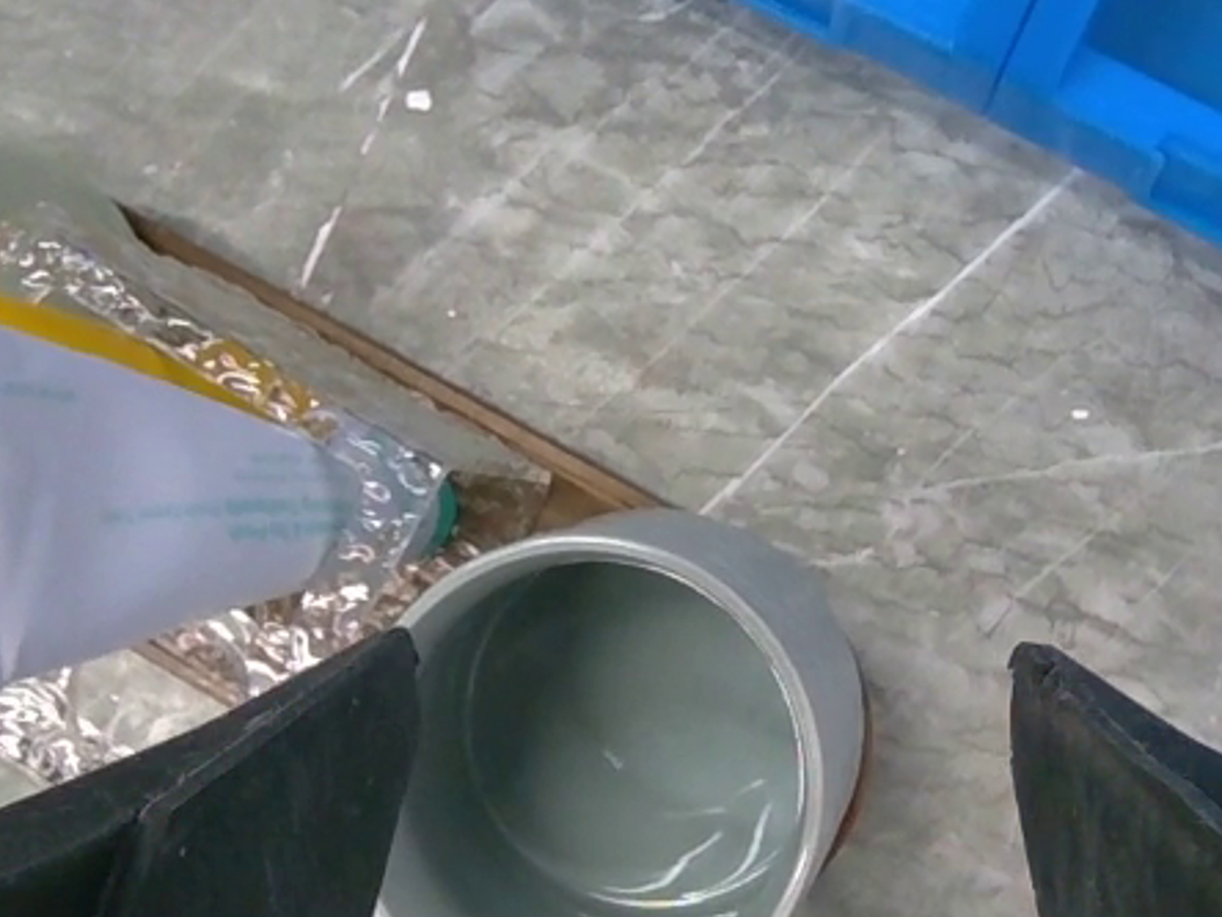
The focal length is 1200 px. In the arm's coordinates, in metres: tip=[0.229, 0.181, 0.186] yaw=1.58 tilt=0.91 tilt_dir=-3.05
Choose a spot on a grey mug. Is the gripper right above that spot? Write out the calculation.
Grey mug: at (620, 766)
Where the gripper would land: (757, 629)
Error right in the picture ~ -0.041 m
Error up in the picture ~ -0.039 m
Picture right, in the arm's axes = (cos(yaw), sin(yaw)) = (cos(1.58), sin(1.58)) = (-0.009, 1.000)
Picture up, in the arm's axes = (-sin(yaw), cos(yaw)) = (-1.000, -0.009)
Move = error right * picture right + error up * picture up = -0.041 * (-0.009, 1.000) + (-0.039) * (-1.000, -0.009) = (0.039, -0.041) m
New position = tip + move = (0.229, 0.181) + (0.039, -0.041) = (0.268, 0.140) m
Distance to move = sqrt(0.039**2 + (-0.041)**2) = 0.057 m
Lined up (within 0.02 m)? 0.057 >= 0.02, so no
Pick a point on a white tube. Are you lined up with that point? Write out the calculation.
White tube: at (103, 502)
Where the gripper would land: (757, 629)
Error right in the picture ~ -0.088 m
Error up in the picture ~ 0.021 m
Picture right, in the arm's axes = (cos(yaw), sin(yaw)) = (cos(1.58), sin(1.58)) = (-0.009, 1.000)
Picture up, in the arm's axes = (-sin(yaw), cos(yaw)) = (-1.000, -0.009)
Move = error right * picture right + error up * picture up = -0.088 * (-0.009, 1.000) + 0.021 * (-1.000, -0.009) = (-0.020, -0.088) m
New position = tip + move = (0.229, 0.181) + (-0.020, -0.088) = (0.209, 0.093) m
Distance to move = sqrt((-0.020)**2 + (-0.088)**2) = 0.090 m
Lined up (within 0.02 m)? 0.090 >= 0.02, so no
